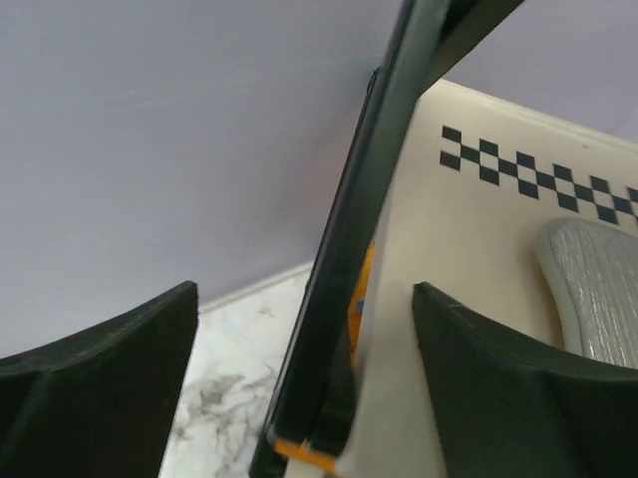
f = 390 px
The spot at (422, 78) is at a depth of 109 mm.
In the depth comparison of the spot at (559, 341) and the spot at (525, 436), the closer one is the spot at (525, 436).
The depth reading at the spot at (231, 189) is 296 mm.
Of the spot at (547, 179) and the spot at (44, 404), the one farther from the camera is the spot at (547, 179).
